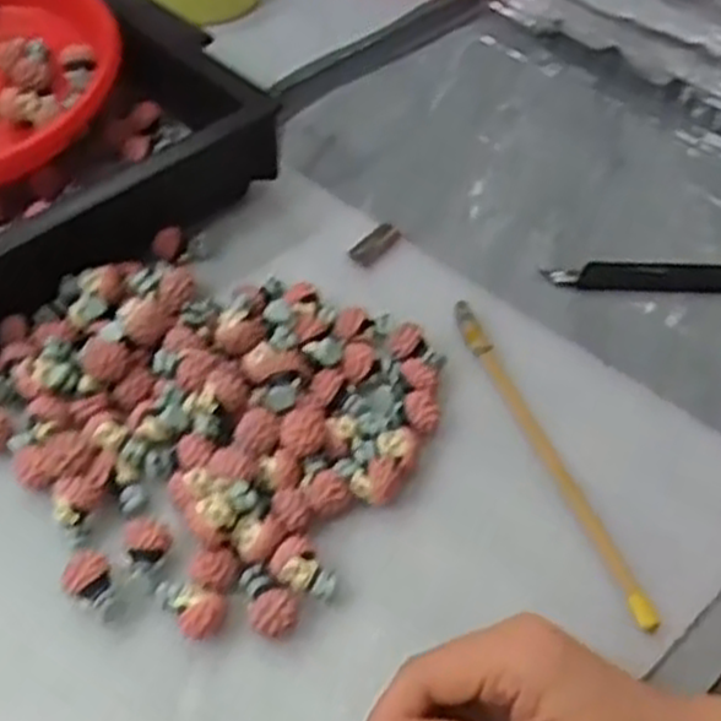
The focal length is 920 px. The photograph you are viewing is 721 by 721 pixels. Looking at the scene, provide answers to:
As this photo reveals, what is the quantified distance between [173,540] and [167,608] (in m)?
0.033

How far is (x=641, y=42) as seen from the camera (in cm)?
58.9

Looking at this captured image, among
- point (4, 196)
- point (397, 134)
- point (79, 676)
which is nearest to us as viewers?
point (79, 676)

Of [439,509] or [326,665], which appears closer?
[326,665]

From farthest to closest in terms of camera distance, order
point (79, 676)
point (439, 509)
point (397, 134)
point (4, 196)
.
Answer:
point (397, 134)
point (4, 196)
point (439, 509)
point (79, 676)

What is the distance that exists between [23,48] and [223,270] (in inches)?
7.44

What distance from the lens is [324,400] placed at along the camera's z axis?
432 millimetres

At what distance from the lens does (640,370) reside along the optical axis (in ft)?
1.494

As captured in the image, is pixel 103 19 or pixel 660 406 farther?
pixel 103 19

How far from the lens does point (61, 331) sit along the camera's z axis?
1.493 ft

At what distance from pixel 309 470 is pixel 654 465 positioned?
159 millimetres

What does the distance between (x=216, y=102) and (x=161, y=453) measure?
0.224 metres

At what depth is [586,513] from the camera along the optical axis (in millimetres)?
405

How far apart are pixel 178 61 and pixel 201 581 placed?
0.312 meters

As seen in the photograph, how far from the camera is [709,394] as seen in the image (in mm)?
447

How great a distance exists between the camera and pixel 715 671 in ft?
1.211

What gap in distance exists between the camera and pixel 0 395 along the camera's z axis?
0.432m

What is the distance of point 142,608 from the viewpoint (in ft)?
1.240

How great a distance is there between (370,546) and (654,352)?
0.178 meters

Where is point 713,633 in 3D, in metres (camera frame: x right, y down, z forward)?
(0.145, 0.112, 0.375)

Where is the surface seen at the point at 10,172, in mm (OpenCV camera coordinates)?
(-194, -105, 514)

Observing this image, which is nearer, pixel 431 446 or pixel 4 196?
pixel 431 446

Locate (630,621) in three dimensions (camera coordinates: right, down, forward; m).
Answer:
(0.111, 0.107, 0.375)
